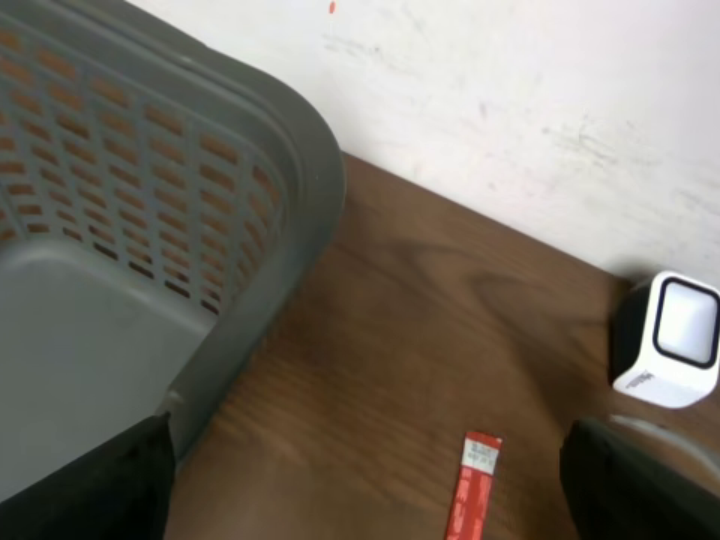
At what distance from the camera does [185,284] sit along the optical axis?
40.6 centimetres

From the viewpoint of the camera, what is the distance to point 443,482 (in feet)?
1.436

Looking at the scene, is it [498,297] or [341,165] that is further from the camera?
[498,297]

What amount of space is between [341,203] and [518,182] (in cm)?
39.7

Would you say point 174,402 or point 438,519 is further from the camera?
point 438,519

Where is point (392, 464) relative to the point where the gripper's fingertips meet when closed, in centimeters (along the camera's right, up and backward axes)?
(2.9, -14.1, -34.1)

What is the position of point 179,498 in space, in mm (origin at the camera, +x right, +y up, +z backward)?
(-144, -182, -388)

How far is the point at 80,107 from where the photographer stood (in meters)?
0.293

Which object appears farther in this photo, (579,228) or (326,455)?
(579,228)

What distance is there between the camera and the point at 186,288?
1.348 feet

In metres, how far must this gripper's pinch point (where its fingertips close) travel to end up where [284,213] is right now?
0.161

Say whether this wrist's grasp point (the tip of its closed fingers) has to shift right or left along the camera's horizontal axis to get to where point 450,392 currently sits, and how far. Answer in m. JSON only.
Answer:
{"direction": "right", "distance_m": 0.090}

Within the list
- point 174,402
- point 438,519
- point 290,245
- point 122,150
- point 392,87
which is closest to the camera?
point 174,402

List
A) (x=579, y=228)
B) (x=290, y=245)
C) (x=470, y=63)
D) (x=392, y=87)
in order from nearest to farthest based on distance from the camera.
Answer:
(x=290, y=245) → (x=470, y=63) → (x=392, y=87) → (x=579, y=228)

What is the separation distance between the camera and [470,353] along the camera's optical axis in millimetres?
510

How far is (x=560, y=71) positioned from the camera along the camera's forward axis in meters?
0.445

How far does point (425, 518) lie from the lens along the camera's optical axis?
419mm

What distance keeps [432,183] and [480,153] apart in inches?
3.12

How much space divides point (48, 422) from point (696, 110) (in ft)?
1.958

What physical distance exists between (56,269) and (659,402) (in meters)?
0.614

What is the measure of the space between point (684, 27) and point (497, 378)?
0.350m

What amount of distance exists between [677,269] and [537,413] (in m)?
0.256

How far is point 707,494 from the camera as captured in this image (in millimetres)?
64

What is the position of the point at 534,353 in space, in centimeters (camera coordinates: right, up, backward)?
(19.1, -9.1, -52.7)

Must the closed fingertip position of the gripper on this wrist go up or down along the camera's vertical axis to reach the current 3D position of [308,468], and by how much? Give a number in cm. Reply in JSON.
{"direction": "down", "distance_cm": 13.7}

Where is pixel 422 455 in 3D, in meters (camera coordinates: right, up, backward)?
(0.057, -0.170, -0.446)

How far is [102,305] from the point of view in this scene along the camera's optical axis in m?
0.419
